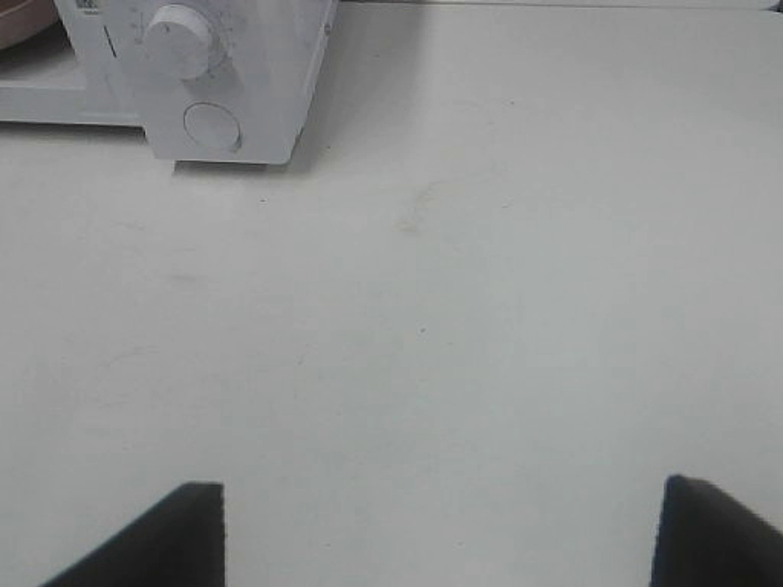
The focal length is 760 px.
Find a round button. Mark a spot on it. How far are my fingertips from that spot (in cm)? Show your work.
Where the fingertips would meet: at (441, 535), depth ~ 12.0 cm
Round button: at (211, 123), depth ~ 48.9 cm
Forward = object depth - fingertip depth = 48.9 - 12.0 = 36.9 cm
Right of the fingertips ~ -14.6 cm
Down from the fingertips ~ -16.7 cm
Straight-line distance = sqrt(forward**2 + right**2 + down**2) = sqrt(36.9**2 + (-14.6)**2 + (-16.7)**2) = 43.1 cm
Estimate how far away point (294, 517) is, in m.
0.370
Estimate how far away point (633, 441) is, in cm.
39.5
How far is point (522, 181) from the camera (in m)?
0.524
